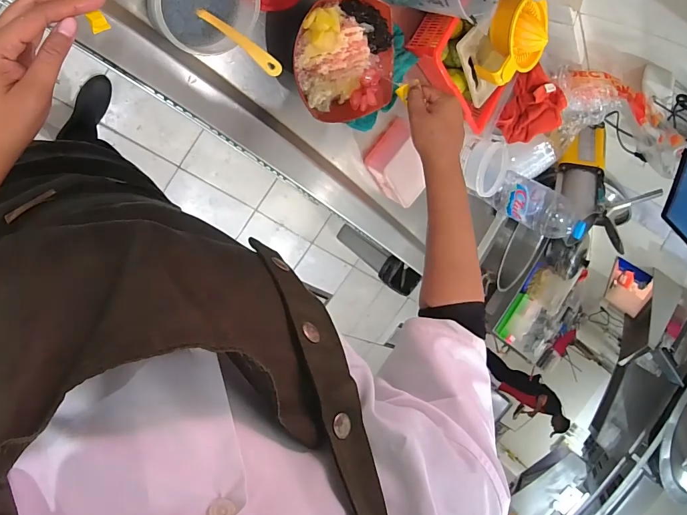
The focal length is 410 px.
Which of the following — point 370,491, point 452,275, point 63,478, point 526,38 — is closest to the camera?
point 63,478

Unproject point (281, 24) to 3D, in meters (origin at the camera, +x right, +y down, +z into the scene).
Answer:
(-0.065, -0.288, 0.451)

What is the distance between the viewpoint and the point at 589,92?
0.751m

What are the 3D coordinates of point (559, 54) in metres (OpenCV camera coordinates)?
(0.508, -0.412, 0.744)

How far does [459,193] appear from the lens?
1.447 ft

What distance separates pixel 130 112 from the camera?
3.476 ft

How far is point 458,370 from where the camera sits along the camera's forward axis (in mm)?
362

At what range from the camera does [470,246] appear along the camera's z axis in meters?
0.441

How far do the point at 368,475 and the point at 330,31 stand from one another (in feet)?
1.486

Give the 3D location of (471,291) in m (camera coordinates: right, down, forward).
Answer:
(0.142, 0.039, 0.439)

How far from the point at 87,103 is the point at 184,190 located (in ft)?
1.622

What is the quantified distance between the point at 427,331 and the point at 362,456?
0.214 meters

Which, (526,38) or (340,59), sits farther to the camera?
(526,38)

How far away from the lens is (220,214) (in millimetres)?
1493

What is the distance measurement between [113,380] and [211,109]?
391mm

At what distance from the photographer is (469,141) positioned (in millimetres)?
695

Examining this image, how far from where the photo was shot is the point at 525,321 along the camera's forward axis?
1.835 m

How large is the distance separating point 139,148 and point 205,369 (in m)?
1.240

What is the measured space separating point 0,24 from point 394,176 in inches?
22.99

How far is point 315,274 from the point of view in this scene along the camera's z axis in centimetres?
207.7

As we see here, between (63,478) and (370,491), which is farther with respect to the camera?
(370,491)

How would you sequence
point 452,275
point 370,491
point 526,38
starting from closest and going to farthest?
point 370,491 < point 452,275 < point 526,38

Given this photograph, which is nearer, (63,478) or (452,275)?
(63,478)
